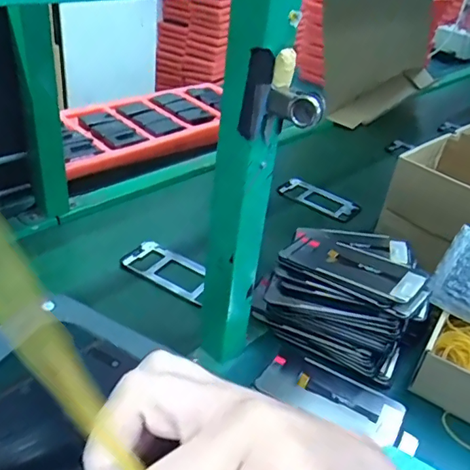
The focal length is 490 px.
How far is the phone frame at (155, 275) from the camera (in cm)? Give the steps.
Endpoints: (127, 253), (203, 291)
Actual size ≈ 12.7 cm
Size in the image = √((203 − 127)² + (291 − 253)²) = 85 px
Distance = focal length × actual size / size in the image = 490 × 12.7 / 85 = 73.2 cm
